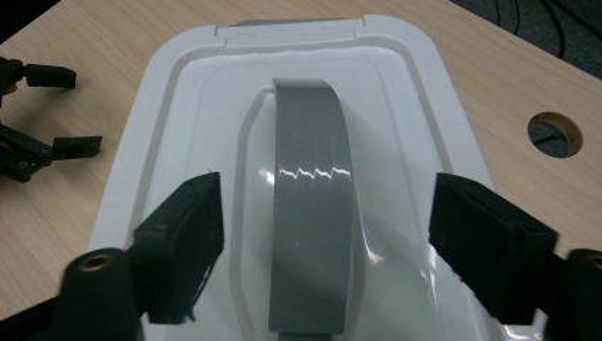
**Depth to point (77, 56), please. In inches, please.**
14.1

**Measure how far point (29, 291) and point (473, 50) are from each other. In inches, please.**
19.5

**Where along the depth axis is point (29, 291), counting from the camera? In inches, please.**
10.8

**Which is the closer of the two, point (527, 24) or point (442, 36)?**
point (442, 36)

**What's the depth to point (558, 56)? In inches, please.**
41.6

